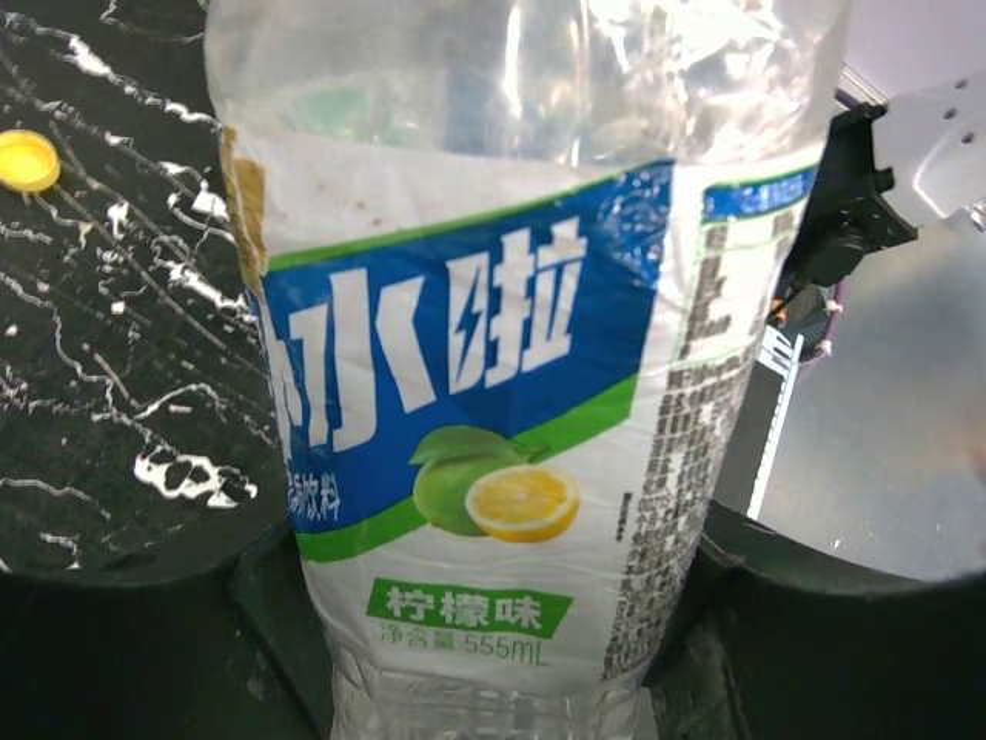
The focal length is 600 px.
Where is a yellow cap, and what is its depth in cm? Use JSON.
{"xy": [28, 158], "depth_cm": 32.0}
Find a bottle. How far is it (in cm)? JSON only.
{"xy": [515, 211], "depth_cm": 5.3}
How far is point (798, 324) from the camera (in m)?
0.510
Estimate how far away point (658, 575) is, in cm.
7.6
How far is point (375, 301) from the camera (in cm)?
6.0
